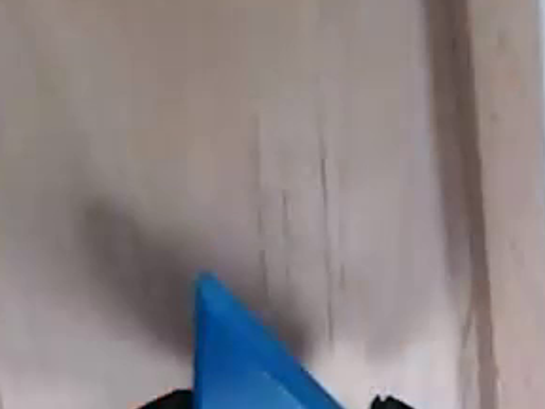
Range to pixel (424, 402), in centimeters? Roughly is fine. It's 14 cm away.
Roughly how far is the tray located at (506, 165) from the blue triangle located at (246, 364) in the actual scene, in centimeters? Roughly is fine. About 5 cm apart.
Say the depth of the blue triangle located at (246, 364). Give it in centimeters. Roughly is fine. Roughly 11 cm.
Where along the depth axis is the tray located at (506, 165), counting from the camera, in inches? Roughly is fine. Approximately 5 in.
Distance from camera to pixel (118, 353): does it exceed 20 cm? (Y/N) N.
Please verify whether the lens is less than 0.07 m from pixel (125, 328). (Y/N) N.
